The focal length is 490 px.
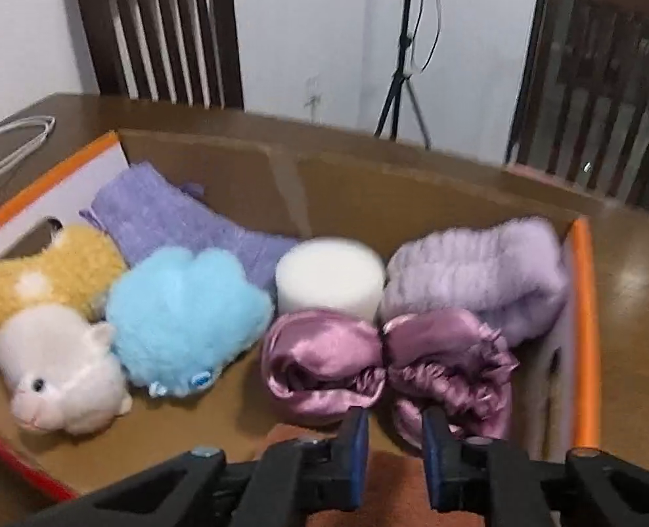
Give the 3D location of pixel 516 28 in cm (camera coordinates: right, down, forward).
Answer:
(63.7, -83.9, 147.4)

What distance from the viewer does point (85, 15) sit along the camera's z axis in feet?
2.155

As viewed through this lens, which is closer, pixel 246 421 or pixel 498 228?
pixel 246 421

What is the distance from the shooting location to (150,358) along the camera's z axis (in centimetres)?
22.1

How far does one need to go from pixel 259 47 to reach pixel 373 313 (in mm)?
1160

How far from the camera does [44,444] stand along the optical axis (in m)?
0.215

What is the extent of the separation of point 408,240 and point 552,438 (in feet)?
0.516

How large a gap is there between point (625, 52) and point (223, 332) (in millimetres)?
1105

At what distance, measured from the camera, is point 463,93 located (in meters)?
1.699

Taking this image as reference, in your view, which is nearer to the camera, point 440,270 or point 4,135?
point 440,270

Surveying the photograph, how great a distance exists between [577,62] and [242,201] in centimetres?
99.0

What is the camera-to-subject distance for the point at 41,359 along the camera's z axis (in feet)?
0.657

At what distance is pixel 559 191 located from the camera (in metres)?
0.417

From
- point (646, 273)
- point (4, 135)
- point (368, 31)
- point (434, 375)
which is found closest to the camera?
point (434, 375)

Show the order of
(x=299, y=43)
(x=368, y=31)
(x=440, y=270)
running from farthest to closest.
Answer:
(x=368, y=31), (x=299, y=43), (x=440, y=270)

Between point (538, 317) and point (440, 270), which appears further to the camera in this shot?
point (440, 270)

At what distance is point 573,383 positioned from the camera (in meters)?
0.168

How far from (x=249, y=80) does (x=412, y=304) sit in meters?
1.151

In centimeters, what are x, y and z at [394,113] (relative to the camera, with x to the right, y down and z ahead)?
(23.9, -54.2, 169.0)

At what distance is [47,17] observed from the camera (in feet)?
2.108

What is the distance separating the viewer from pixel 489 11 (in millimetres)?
1476

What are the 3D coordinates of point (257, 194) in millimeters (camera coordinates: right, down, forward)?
(-46, -46, 327)

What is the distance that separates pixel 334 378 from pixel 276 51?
1.284m
